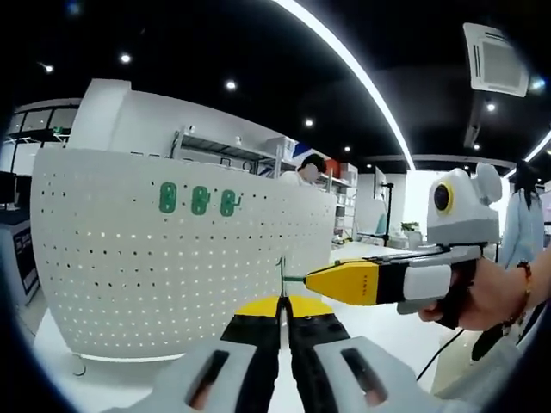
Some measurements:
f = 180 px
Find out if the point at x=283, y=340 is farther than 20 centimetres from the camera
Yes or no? yes
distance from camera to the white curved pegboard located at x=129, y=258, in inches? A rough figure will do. roughly 8 inches
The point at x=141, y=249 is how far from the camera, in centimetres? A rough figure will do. roughly 21 centimetres
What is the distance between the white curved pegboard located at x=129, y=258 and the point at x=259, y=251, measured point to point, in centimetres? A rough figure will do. roughly 24 centimetres
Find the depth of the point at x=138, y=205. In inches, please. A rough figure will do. roughly 8 inches
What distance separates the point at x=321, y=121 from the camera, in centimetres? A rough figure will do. roughly 346 centimetres
